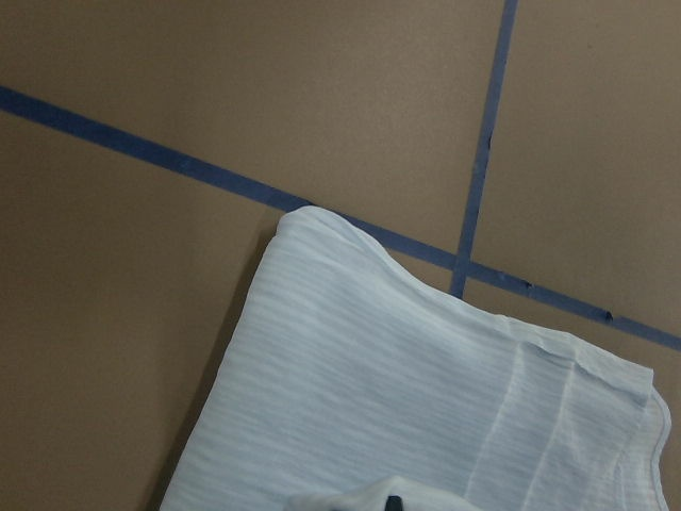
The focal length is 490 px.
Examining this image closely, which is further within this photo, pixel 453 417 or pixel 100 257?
pixel 453 417

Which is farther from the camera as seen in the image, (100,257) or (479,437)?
(479,437)

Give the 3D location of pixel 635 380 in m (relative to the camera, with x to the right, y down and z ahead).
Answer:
(0.203, 0.084, 0.340)

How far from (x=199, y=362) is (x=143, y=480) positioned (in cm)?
5.4

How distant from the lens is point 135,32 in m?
0.228

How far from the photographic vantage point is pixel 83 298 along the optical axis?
211 millimetres

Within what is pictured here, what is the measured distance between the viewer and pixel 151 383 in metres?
0.219

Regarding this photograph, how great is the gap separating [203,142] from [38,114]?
2.70 inches

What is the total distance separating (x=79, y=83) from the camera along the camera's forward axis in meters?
0.217

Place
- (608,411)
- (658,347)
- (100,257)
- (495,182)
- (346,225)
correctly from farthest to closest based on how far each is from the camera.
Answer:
(658,347) → (608,411) → (495,182) → (346,225) → (100,257)

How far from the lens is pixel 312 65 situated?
0.858ft

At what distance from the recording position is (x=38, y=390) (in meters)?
0.202

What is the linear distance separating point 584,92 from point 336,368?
0.854 feet

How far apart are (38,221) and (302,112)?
133 mm

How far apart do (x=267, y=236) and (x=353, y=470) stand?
126 mm

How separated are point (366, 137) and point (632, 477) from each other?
0.941 feet

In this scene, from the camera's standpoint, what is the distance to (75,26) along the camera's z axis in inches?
8.59

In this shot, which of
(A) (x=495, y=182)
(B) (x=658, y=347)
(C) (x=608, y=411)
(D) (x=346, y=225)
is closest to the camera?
(D) (x=346, y=225)

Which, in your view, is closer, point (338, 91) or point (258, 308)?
point (258, 308)

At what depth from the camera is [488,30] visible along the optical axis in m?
0.313

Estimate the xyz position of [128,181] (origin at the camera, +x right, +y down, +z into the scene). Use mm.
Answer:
(-95, -34, 222)

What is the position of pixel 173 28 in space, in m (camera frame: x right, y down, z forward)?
(-0.079, -0.109, 0.235)

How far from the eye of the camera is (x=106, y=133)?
22.0cm
